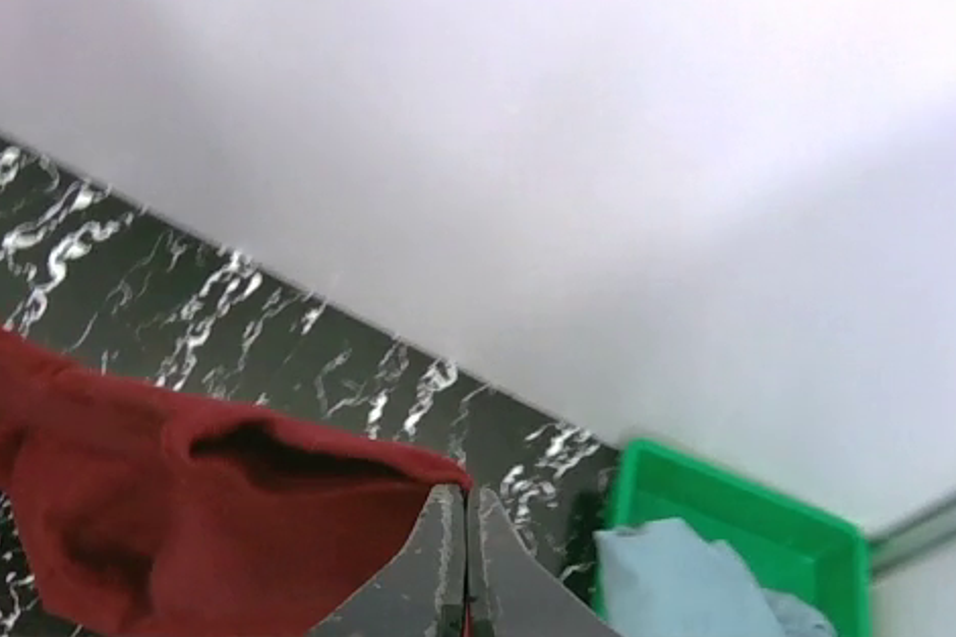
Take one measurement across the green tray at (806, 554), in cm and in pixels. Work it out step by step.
Real span ~ 24.9 cm
Edges: (618, 470), (866, 592)
Apparent span = sqrt((866 - 618)**2 + (592 - 470)**2) = 276 px
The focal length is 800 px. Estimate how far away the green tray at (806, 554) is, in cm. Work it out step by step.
Depth = focal length * real span / apparent span = 800 * 24.9 / 276 = 72.2 cm
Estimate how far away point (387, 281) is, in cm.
72.2
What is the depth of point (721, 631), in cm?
60.3
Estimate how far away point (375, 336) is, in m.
0.77
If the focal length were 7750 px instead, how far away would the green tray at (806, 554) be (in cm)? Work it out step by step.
Depth = focal length * real span / apparent span = 7750 * 24.9 / 276 = 699.2 cm
